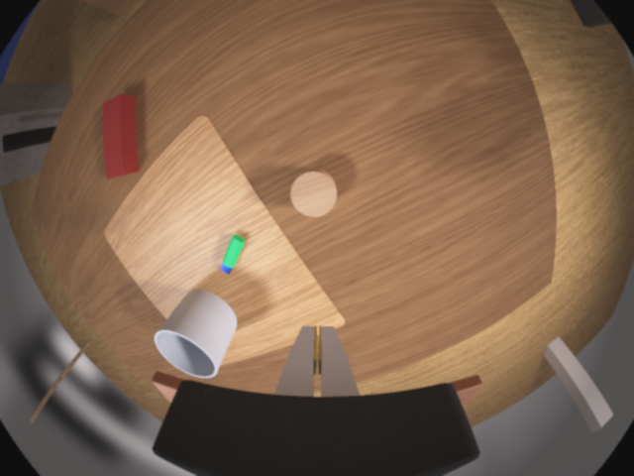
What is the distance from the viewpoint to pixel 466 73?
0.157 m

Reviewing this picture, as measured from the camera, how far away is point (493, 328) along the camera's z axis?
1231mm

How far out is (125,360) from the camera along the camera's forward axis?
0.391 m

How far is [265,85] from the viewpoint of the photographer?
6.95 inches

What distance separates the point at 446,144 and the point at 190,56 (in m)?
0.284

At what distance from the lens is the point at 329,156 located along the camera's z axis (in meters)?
0.202

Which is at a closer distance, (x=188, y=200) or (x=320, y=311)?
(x=188, y=200)

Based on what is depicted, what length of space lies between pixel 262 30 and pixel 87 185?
1.084 feet

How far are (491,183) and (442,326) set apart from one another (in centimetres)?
20.8

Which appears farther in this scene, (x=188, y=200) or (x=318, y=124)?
(x=188, y=200)

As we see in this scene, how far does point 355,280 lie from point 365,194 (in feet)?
0.318

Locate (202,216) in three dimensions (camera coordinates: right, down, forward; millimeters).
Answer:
(-126, -24, 228)

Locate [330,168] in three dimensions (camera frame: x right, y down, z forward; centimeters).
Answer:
(1.3, -6.6, 20.6)

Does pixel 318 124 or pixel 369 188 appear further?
pixel 369 188

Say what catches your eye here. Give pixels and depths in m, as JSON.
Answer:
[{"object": "block", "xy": [120, 136], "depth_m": 0.166}, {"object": "plug", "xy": [232, 253], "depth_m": 0.232}, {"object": "cylinder", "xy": [314, 192], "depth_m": 0.189}, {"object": "mug", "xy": [200, 327], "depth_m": 0.216}]

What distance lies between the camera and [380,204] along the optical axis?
8.57 inches

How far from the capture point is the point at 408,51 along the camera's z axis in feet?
0.509

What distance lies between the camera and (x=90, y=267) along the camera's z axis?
0.900 feet
